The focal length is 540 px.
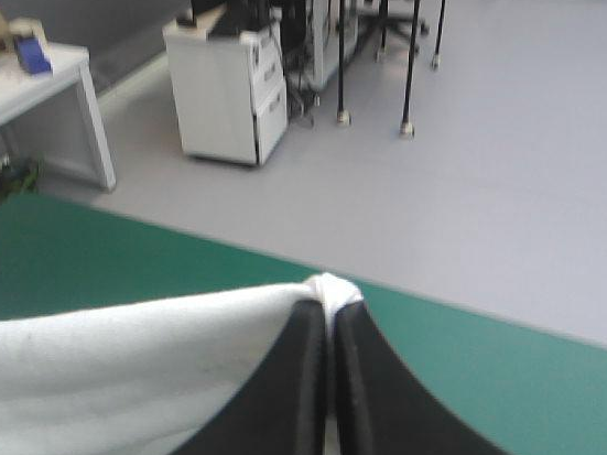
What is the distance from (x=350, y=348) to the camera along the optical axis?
0.096 meters

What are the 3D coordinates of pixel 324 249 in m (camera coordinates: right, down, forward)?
(0.084, 0.088, 2.177)

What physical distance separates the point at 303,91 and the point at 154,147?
95.2 centimetres

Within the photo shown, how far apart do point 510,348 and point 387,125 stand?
2429 mm

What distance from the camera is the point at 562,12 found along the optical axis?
4.447 metres

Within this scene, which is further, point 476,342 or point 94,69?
point 94,69

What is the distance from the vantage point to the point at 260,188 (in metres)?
2.541

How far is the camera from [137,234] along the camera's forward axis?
949mm

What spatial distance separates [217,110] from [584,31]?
10.350 ft

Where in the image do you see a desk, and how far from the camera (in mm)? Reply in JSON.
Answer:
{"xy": [60, 68], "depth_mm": 2051}

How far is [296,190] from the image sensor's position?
8.307 ft

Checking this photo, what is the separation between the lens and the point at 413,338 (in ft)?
2.491

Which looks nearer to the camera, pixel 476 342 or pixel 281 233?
pixel 476 342

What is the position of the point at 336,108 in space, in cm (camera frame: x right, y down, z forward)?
(19.8, -71.3, 321.5)

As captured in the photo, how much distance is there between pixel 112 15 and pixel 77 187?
1268mm

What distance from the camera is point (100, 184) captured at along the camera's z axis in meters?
2.555

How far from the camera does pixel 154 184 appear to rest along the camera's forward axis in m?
2.575

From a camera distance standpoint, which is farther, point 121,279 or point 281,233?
point 281,233
